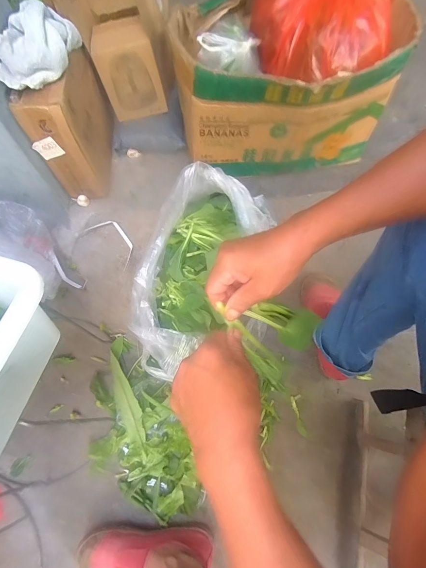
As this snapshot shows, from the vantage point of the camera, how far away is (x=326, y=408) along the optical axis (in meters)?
0.585

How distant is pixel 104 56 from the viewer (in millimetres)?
701

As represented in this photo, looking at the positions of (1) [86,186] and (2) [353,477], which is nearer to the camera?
(2) [353,477]

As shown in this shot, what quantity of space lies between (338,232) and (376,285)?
0.177 metres

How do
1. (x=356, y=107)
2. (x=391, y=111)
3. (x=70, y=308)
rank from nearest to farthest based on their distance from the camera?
(x=356, y=107), (x=70, y=308), (x=391, y=111)

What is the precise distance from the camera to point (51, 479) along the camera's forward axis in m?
0.537

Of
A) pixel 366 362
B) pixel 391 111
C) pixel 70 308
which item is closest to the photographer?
pixel 366 362

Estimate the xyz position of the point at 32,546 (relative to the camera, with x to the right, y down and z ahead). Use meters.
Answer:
(-0.333, 0.483, 0.498)

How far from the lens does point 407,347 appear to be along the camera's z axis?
638 millimetres

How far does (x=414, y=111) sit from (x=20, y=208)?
1171 millimetres

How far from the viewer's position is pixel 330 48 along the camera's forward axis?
20.79 inches

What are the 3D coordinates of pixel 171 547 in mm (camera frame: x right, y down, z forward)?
(-68, 430, 445)

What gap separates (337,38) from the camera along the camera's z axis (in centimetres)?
52.3

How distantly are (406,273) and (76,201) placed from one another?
2.413ft

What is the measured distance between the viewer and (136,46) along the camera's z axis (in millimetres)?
652

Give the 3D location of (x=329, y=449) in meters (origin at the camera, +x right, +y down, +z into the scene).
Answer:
(0.230, 0.328, 0.556)

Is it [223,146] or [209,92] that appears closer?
[209,92]

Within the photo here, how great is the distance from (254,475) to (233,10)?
0.918 metres

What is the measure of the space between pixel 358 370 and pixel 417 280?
255mm

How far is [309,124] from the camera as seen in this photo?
0.604 meters

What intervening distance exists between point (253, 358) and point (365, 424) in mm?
406

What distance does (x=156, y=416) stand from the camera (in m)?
0.558

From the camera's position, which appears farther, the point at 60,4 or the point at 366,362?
the point at 60,4
